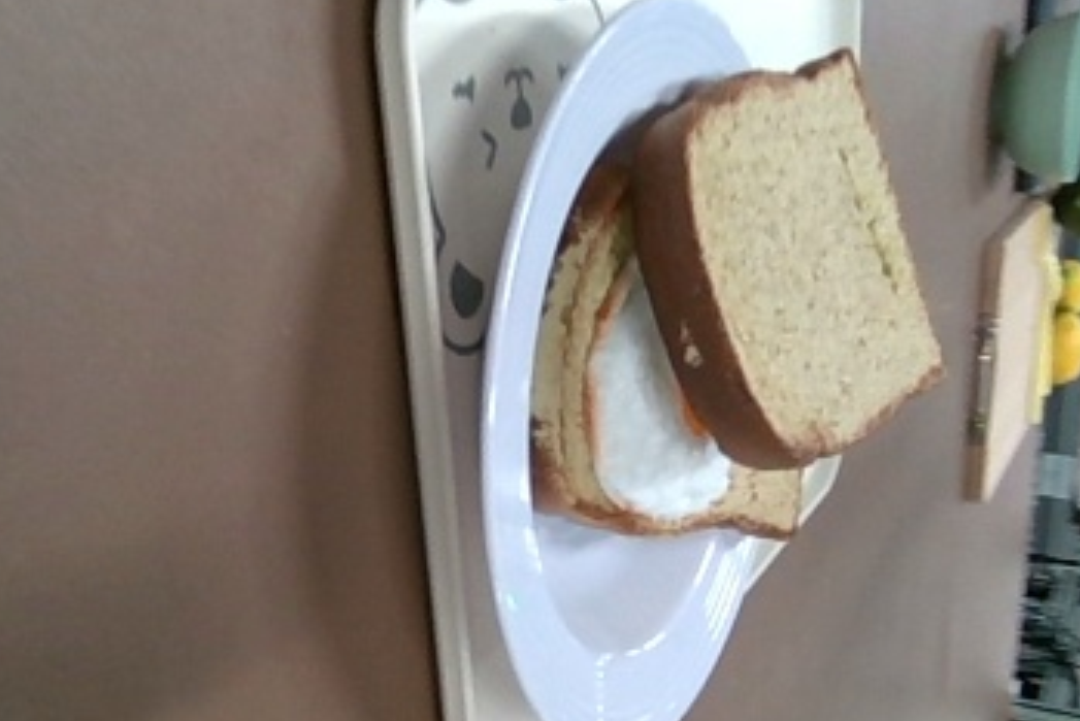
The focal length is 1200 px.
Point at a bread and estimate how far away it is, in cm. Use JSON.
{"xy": [772, 239], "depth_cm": 33.5}
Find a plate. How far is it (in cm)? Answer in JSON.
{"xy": [614, 620], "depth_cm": 38.7}
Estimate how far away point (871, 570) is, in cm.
77.8
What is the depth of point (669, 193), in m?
0.311
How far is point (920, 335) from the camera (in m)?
0.400
